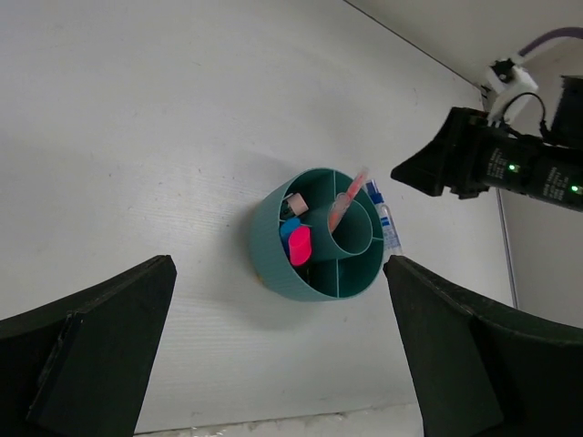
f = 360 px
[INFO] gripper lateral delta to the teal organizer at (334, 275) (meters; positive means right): +0.049
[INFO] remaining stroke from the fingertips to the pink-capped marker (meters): 0.118
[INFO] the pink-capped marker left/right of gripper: right
